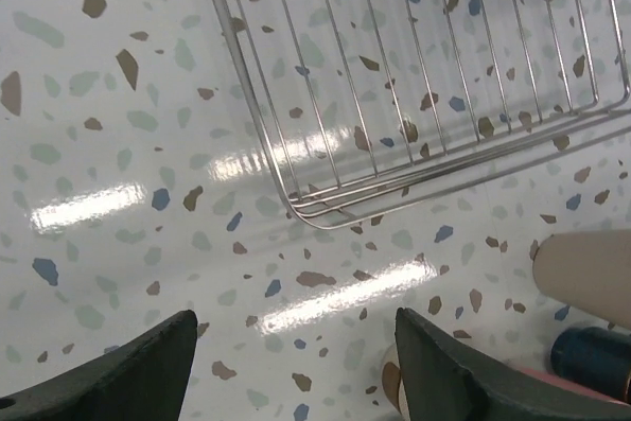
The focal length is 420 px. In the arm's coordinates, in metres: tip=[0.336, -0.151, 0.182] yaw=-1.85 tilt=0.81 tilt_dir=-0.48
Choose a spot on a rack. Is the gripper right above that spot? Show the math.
Rack: at (391, 100)
Going straight down, the gripper lands at: (258, 267)
Error right in the image ~ 0.104 m
Error up in the image ~ 0.132 m
Image right, in the arm's axes = (cos(yaw), sin(yaw)) = (cos(-1.85), sin(-1.85)) = (-0.276, -0.961)
Image up, in the arm's axes = (-sin(yaw), cos(yaw)) = (0.961, -0.276)
Move = error right * image right + error up * image up = 0.104 * (-0.276, -0.961) + 0.132 * (0.961, -0.276) = (0.098, -0.136) m
Target = tip + move = (0.336, -0.151) + (0.098, -0.136) = (0.434, -0.287) m
Distance to move = sqrt(0.098**2 + (-0.136)**2) = 0.168 m
Lined up (within 0.02 m)? 0.168 >= 0.02, so no
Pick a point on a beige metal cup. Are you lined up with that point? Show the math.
Beige metal cup: at (596, 272)
Going straight down, the gripper lands at: (258, 267)
Error right in the image ~ 0.240 m
Error up in the image ~ 0.000 m
Image right, in the arm's axes = (cos(yaw), sin(yaw)) = (cos(-1.85), sin(-1.85)) = (-0.276, -0.961)
Image up, in the arm's axes = (-sin(yaw), cos(yaw)) = (0.961, -0.276)
Move = error right * image right + error up * image up = 0.240 * (-0.276, -0.961) + 0.000 * (0.961, -0.276) = (-0.066, -0.231) m
Target = tip + move = (0.336, -0.151) + (-0.066, -0.231) = (0.270, -0.382) m
Distance to move = sqrt((-0.066)**2 + (-0.231)**2) = 0.240 m
Lined up (within 0.02 m)? 0.240 >= 0.02, so no
